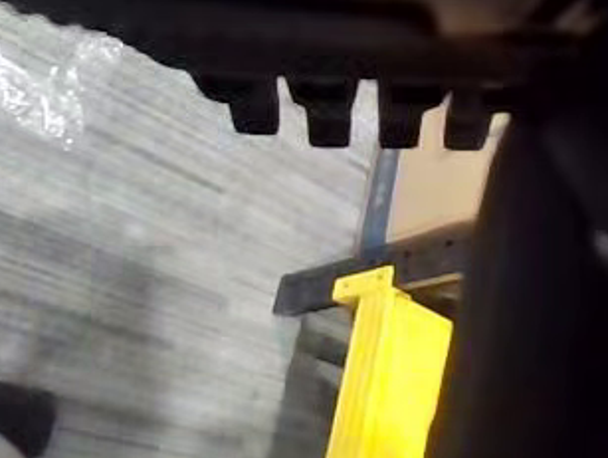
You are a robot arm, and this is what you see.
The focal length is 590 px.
the surface at (428, 262) depth (from camera) (inches) = 23
sensor-to-surface at (94, 296) distance (inches) = 26
distance camera to the surface at (333, 135) (inches) = 5
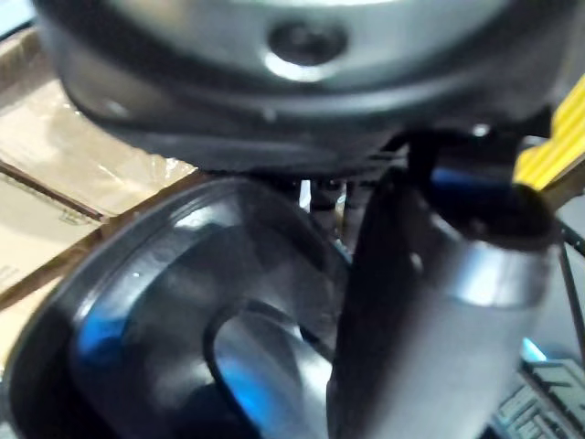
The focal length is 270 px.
the surface at (430, 229) depth (from camera) (inches) = 2
sensor-to-surface at (264, 267) distance (inches) = 4
distance camera to the surface at (130, 324) (inches) = 3
